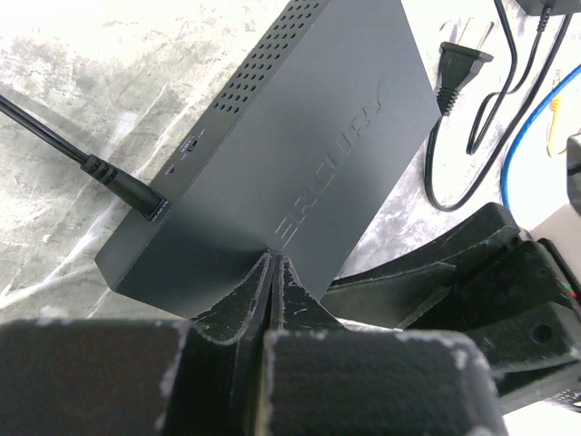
Looking at this photo, would you say the surface at x=78, y=40 is nearer to the camera than the surface at x=266, y=31?
A: No
B: Yes
Answer: B
Looking at this photo, would you say the surface at x=367, y=170 is nearer to the camera than the surface at x=94, y=228?
A: Yes
B: No
Answer: B
Looking at this photo, would you say the surface at x=56, y=108 is nearer to the camera than the surface at x=141, y=166?
A: Yes
B: No
Answer: A
